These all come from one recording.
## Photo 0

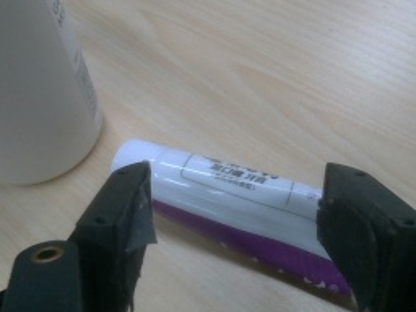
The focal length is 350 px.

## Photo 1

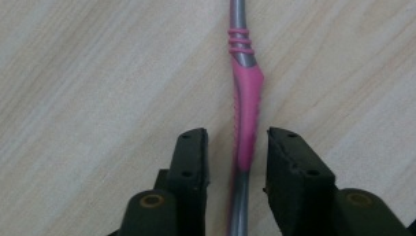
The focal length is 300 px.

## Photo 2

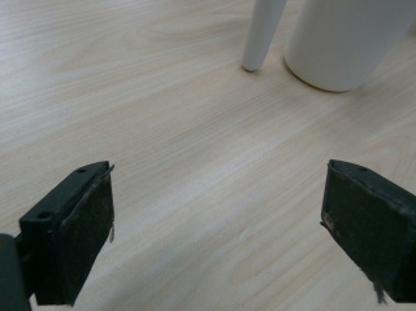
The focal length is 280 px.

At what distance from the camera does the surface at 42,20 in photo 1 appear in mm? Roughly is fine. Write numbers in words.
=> one hundred twenty-seven millimetres
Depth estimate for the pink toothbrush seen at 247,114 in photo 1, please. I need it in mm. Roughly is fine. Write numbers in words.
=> one hundred fourteen millimetres
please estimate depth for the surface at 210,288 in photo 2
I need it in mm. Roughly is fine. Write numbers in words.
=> one hundred twenty-nine millimetres
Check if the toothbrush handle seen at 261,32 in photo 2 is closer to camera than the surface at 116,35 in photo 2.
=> yep
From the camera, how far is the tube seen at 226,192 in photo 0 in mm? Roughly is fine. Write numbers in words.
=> one hundred forty-one millimetres
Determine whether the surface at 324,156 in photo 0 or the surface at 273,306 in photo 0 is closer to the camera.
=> the surface at 273,306 in photo 0
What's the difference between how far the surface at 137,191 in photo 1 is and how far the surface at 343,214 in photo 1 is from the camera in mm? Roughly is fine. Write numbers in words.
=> sixty-three millimetres
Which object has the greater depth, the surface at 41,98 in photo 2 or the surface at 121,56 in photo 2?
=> the surface at 121,56 in photo 2
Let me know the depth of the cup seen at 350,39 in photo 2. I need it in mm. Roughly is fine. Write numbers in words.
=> one hundred ninety-three millimetres
